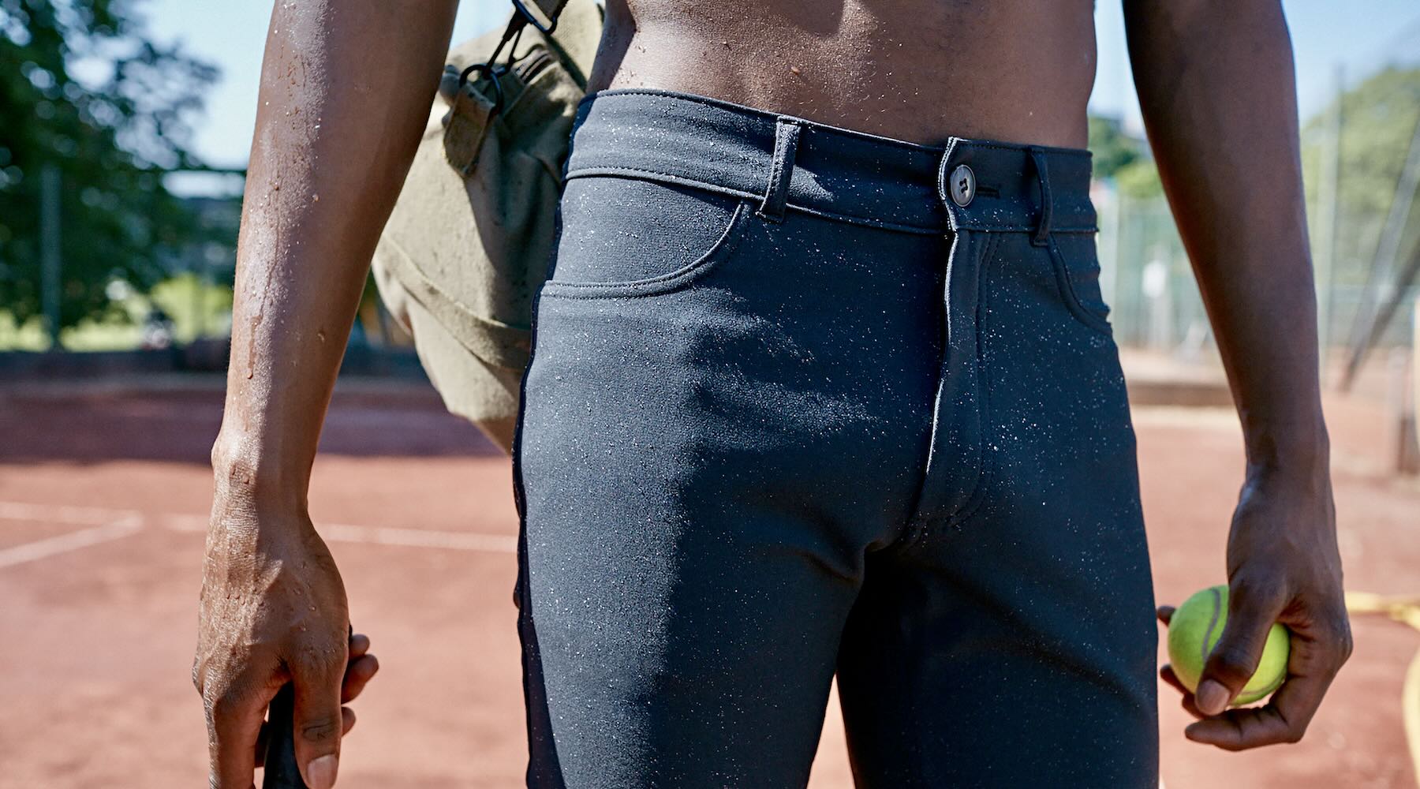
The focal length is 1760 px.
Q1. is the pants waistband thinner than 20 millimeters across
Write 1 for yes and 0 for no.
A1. 0

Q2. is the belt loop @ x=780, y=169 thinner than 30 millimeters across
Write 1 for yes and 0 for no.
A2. 1

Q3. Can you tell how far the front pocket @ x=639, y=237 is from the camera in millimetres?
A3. 956

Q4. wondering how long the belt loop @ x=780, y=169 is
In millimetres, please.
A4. 56

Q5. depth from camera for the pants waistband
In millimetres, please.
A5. 971

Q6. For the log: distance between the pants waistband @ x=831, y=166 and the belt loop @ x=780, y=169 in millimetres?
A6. 33

